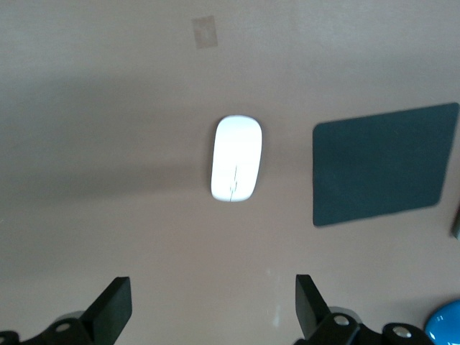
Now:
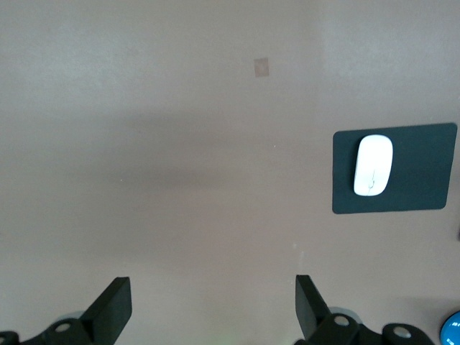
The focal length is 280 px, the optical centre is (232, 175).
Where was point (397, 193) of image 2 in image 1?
[389, 194]
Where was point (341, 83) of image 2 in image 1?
[322, 55]
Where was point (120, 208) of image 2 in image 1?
[11, 260]
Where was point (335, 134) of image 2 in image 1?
[316, 126]
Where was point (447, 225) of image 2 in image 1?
[439, 222]
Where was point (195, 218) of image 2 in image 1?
[131, 258]
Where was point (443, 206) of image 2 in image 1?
[437, 203]
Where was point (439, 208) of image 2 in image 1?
[432, 206]
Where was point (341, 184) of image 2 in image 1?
[324, 191]
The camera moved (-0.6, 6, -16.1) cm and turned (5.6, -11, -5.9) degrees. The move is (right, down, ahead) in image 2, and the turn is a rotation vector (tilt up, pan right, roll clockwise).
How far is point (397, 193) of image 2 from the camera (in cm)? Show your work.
Match in image 1: (389, 194)
Lens distortion: small
Without the rotation = (389, 194) rotated by (-5.6, 11, 5.9) degrees = (468, 248)
Disparity in x = 468 - 397 = 71 px
Pixels from centre = 468 - 232 = 236 px
Depth = (focal length * move right - pixels from centre * move ahead) / disparity = (280 * (-0.6) - 236 * (-16.1)) / 71 = (-168 - (-3799.6)) / 71 = 3631.6 / 71 = 51.1 cm
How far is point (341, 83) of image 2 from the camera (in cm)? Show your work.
Match in image 1: (322, 55)
Lens distortion: small
Without the rotation = (322, 55) rotated by (-5.6, 11, 5.9) degrees = (393, 90)
Disparity in x = 393 - 341 = 52 px
Pixels from centre = 393 - 232 = 161 px
Depth = (focal length * move right - pixels from centre * move ahead) / disparity = (280 * (-0.6) - 161 * (-16.1)) / 52 = (-168 - (-2592.1)) / 52 = 2424.1 / 52 = 46.6 cm
